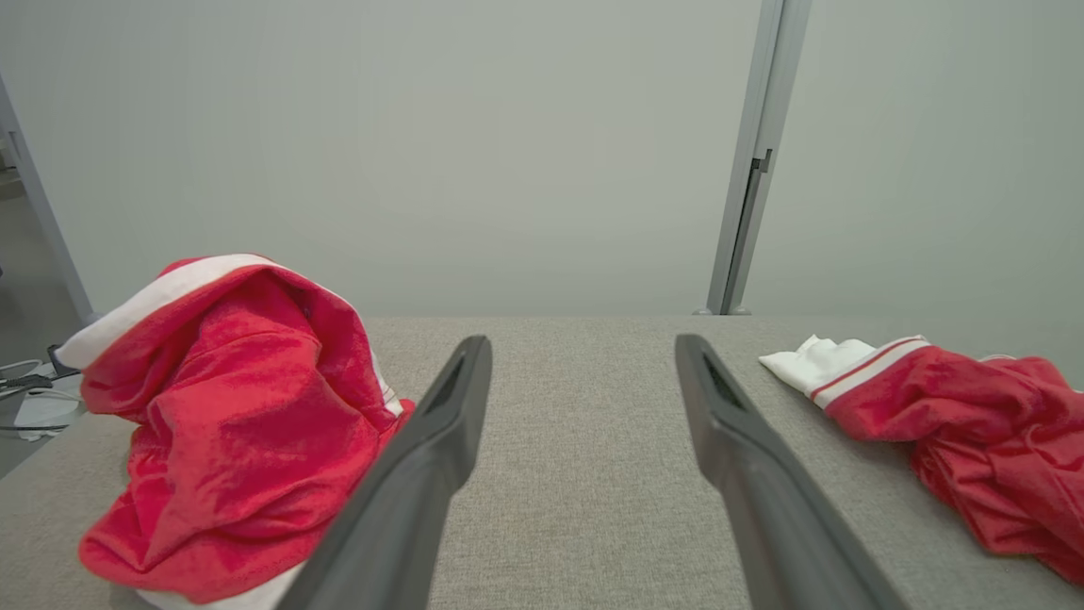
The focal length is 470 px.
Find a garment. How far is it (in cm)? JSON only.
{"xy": [1057, 463], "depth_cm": 21.3}
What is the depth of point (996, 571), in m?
0.217
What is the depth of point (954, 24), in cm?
62.6
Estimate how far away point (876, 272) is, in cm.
79.9
